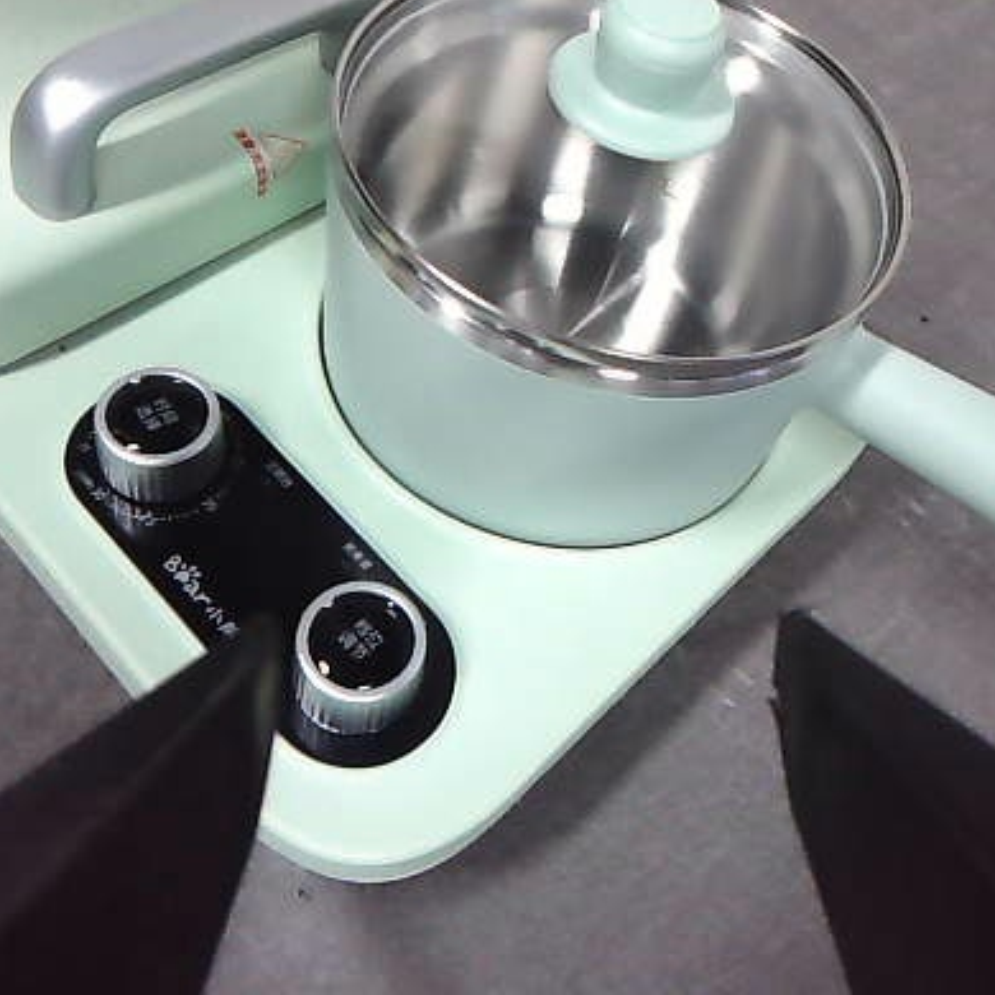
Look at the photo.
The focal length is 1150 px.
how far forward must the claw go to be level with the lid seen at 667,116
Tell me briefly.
Estimated 18 cm.

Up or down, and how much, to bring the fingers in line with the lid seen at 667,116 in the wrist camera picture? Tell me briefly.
Approximately 3 cm up.

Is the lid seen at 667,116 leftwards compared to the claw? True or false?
false

